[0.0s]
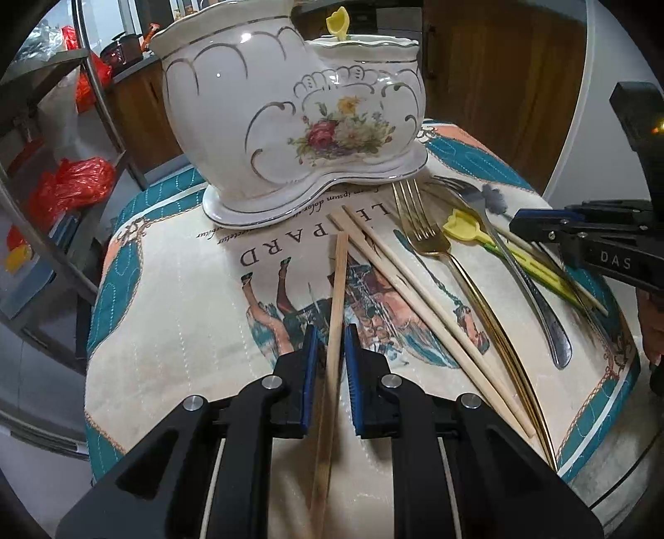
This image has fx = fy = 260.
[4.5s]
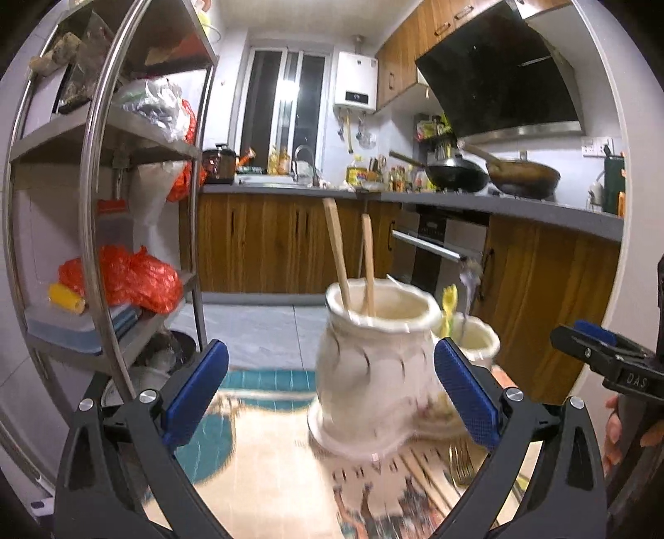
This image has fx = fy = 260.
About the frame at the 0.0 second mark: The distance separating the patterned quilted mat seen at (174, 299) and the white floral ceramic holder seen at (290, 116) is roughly 5.3 inches.
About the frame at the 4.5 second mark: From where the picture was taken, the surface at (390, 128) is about 69.2 inches away.
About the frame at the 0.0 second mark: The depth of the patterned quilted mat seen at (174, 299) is 5.9 inches.
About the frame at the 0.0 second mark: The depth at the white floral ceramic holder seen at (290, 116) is 4.4 inches.
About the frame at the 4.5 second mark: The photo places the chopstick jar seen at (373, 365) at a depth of 6.0 inches.
